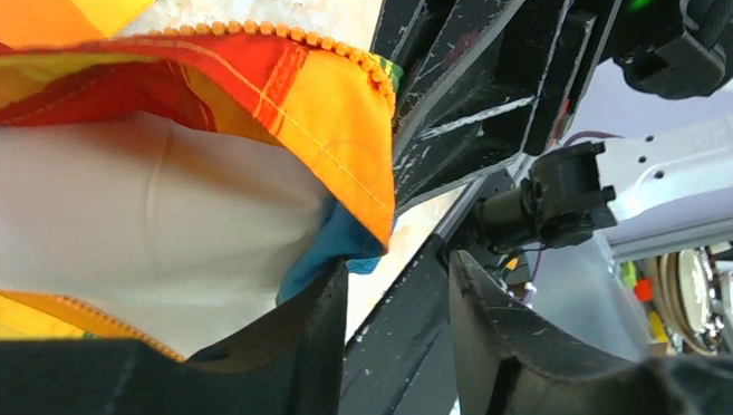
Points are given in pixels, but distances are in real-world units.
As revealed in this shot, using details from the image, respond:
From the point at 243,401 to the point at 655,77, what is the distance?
0.25 metres

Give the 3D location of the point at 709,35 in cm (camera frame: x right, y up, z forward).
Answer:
(15.5, 7.8, 20.5)

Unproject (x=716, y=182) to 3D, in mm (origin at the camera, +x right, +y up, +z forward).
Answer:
(289, 21, 375)

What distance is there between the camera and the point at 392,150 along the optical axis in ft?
0.41

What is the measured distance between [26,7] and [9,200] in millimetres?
190

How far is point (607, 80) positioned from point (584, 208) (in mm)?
357

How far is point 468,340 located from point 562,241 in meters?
0.38

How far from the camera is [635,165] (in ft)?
1.32

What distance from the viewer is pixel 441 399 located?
415 mm

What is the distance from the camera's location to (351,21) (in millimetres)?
490

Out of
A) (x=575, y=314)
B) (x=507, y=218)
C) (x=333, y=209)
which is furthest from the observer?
(x=575, y=314)

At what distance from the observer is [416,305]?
43.3cm

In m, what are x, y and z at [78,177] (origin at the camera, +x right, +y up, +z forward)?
(-0.085, 0.009, 0.148)

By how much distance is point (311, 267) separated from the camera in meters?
0.14

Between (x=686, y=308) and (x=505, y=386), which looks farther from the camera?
(x=686, y=308)

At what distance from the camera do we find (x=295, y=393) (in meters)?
0.07

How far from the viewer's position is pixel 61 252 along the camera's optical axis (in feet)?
0.51

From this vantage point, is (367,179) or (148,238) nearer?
(367,179)

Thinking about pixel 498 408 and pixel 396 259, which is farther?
pixel 396 259

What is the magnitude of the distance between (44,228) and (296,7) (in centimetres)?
34.2

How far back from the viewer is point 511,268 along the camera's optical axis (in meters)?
0.56

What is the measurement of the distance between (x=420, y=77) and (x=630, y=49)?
0.495 feet

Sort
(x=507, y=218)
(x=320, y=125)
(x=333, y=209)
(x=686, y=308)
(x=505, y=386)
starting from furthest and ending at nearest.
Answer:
1. (x=686, y=308)
2. (x=507, y=218)
3. (x=333, y=209)
4. (x=320, y=125)
5. (x=505, y=386)
